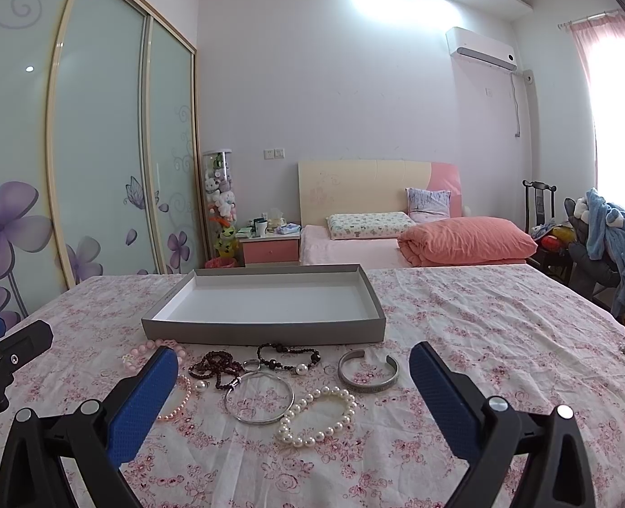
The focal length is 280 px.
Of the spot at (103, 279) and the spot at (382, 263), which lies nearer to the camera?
The spot at (103, 279)
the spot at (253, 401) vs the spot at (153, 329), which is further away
The spot at (153, 329)
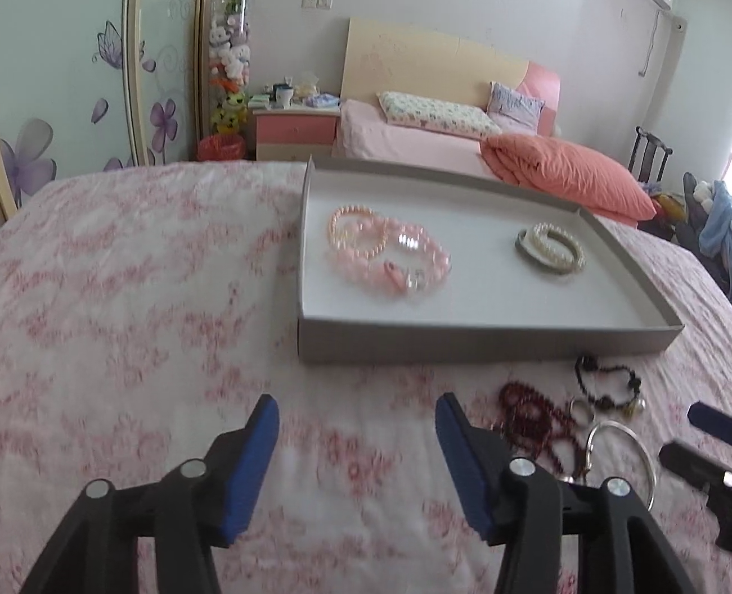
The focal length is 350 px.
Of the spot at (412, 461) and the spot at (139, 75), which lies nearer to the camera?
The spot at (412, 461)
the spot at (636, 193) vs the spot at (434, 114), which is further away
The spot at (434, 114)
